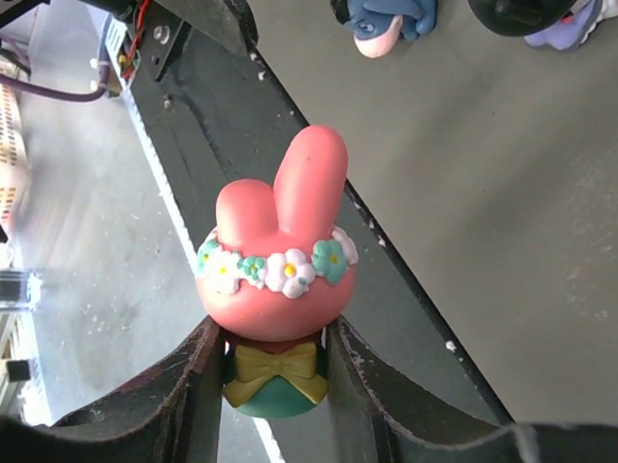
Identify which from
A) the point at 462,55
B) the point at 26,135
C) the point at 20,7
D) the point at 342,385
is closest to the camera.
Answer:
the point at 342,385

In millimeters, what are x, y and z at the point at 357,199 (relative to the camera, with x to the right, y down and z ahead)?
(22, -15, 226)

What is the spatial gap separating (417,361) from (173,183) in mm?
225

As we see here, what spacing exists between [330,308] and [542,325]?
8.4cm

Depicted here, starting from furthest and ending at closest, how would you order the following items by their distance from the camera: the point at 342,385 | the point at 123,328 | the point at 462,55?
the point at 123,328 → the point at 462,55 → the point at 342,385

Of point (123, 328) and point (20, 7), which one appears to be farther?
point (123, 328)

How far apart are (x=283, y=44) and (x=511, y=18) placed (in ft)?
0.52

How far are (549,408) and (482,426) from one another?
0.11 m

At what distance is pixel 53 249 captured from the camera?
54.3 centimetres

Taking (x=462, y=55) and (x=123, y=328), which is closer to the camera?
(x=462, y=55)

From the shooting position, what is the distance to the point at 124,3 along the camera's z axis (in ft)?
1.26

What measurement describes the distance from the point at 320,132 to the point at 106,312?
366mm

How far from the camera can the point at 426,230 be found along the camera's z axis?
0.651ft

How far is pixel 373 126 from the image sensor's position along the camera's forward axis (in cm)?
22.2

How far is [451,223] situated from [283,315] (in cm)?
9.8

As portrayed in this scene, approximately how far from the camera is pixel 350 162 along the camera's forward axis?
23.1 centimetres

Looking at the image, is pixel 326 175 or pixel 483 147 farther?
pixel 483 147

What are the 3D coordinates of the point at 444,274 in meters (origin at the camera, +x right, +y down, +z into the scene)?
(0.053, 0.017, 0.191)

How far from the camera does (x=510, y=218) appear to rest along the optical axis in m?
0.17

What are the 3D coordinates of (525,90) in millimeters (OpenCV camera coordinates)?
(76, -50, 174)

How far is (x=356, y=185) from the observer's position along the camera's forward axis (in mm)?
227

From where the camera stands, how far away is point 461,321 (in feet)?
0.60

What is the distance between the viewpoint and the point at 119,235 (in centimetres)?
40.8
